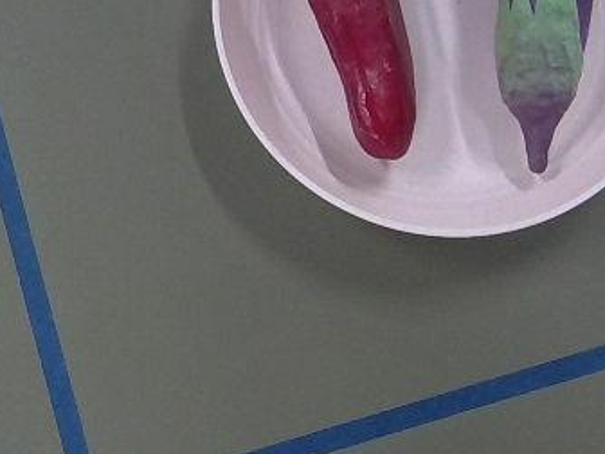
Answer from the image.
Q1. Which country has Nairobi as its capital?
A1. Kenya

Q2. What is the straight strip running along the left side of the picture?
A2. It looks like a strip of blue tape.

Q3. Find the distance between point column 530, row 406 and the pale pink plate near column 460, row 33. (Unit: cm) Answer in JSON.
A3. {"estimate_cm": 16.5}

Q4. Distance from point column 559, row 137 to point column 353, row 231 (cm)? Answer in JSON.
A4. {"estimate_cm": 9.8}

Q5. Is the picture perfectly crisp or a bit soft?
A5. A bit soft

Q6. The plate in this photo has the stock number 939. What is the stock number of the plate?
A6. 939

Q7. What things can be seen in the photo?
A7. A plate, a red vegetable-like item, a green and purple item, and blue tape

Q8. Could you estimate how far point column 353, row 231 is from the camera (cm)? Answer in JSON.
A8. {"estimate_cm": 36.8}

